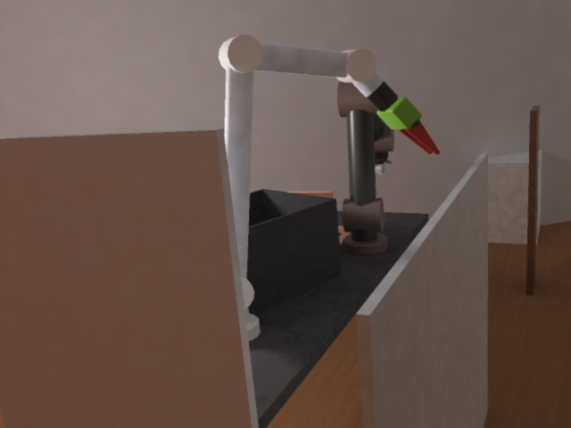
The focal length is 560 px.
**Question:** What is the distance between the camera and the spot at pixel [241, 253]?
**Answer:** Roughly 1.197 m.

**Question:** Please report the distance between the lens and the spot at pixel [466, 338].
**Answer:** Roughly 1.635 m.

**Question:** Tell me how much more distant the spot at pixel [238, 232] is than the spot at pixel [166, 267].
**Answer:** Roughly 0.288 m.

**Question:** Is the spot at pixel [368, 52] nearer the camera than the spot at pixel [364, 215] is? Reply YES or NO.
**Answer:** YES.

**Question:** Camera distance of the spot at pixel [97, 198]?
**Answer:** Roughly 0.923 m.

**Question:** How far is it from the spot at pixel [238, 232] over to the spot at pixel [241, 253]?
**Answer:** Roughly 0.048 m.

